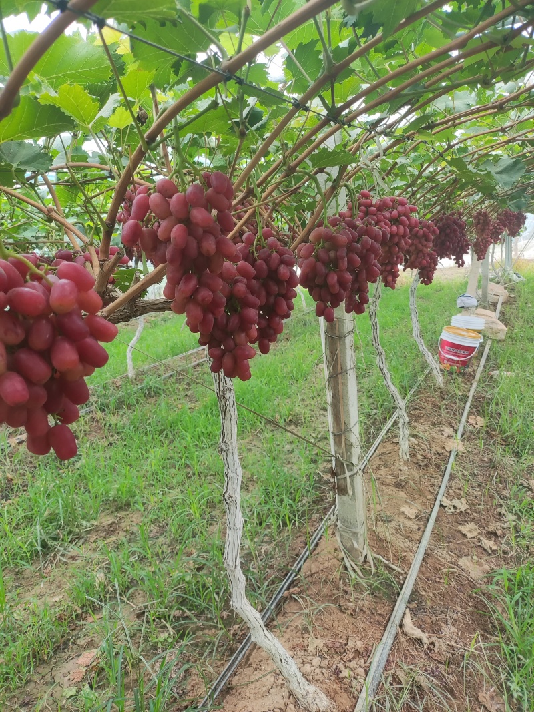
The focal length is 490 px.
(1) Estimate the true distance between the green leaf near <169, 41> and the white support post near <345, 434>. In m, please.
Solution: 1.42
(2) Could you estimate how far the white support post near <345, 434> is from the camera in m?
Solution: 1.87
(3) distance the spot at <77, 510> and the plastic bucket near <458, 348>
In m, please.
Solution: 3.00
